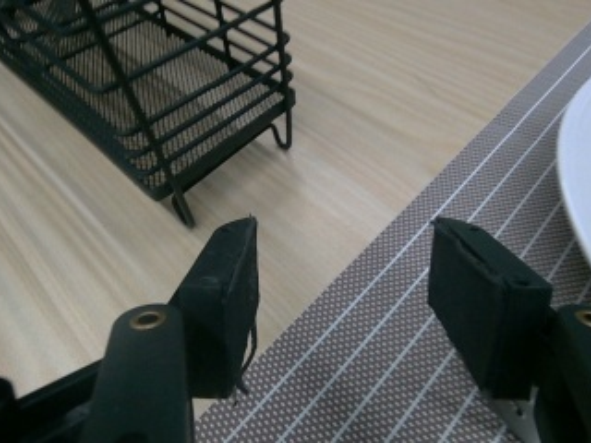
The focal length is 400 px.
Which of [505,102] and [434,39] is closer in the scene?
[505,102]

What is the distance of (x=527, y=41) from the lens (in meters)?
0.252

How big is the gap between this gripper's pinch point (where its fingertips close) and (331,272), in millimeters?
55

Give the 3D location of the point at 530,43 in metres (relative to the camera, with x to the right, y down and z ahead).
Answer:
(0.151, -0.114, 0.251)

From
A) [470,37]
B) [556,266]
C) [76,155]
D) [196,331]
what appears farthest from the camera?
[470,37]

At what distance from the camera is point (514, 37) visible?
0.837ft

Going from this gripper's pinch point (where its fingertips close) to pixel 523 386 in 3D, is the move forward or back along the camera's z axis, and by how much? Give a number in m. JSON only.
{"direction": "back", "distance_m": 0.041}

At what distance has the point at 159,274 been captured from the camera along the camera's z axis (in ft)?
0.559

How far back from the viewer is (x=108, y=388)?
5.2 centimetres

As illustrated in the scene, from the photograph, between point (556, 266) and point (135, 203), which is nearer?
point (556, 266)

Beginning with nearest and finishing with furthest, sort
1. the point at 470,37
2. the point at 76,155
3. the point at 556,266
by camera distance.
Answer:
1. the point at 556,266
2. the point at 76,155
3. the point at 470,37

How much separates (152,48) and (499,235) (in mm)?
239

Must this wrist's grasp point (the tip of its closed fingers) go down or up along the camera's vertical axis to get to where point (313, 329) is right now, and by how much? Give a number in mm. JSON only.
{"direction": "down", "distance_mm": 34}

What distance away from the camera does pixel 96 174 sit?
8.10 inches

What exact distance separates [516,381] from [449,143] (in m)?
0.155

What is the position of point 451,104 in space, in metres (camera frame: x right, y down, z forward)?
(0.087, -0.066, 0.221)

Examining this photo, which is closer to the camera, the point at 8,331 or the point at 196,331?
the point at 196,331

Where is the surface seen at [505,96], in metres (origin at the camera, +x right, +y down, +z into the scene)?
(0.118, -0.070, 0.222)

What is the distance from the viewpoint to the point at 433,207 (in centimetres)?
18.0

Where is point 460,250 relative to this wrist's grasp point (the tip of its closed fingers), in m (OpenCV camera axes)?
(0.021, -0.001, -0.031)

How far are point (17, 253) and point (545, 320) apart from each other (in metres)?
0.201

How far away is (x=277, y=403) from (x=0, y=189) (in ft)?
0.570

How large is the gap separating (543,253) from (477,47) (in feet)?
0.503

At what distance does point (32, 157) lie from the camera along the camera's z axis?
0.215 m

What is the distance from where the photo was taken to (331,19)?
27.9 centimetres

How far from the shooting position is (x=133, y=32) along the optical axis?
279 millimetres

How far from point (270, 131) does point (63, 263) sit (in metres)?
0.116
